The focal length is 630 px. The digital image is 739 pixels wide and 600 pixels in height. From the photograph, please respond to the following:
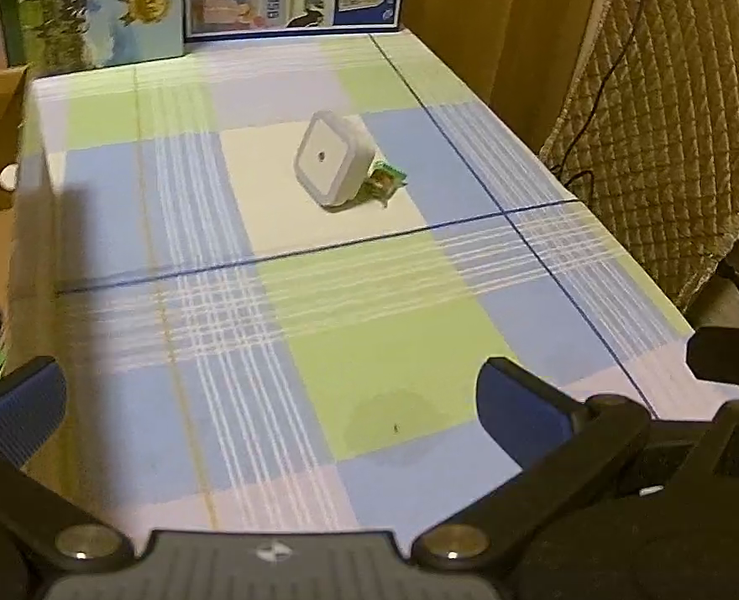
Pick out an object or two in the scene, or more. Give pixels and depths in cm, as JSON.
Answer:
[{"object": "green packet", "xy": [386, 183], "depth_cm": 54.7}]

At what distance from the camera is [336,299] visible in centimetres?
45.6

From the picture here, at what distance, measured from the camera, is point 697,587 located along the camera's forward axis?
0.054 m

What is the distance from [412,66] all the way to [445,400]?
1.526ft

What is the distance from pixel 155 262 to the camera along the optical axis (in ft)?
1.483

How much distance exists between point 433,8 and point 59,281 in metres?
0.729

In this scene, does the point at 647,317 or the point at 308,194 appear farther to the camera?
the point at 308,194

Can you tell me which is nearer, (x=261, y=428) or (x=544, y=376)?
(x=261, y=428)

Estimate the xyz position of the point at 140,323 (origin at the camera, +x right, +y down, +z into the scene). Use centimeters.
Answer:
(-15.6, 1.9, 41.2)

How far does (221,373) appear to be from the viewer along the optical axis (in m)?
0.397

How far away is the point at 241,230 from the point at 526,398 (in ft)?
1.308

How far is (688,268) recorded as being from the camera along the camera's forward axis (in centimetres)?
90.7

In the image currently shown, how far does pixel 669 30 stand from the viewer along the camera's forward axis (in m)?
0.837

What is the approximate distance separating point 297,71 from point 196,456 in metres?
0.478

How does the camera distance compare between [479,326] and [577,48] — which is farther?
[577,48]

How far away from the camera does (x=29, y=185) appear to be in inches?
12.79

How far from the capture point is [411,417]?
397mm

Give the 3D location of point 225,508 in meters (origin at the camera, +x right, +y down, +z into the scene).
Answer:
(-0.077, 0.119, 0.334)
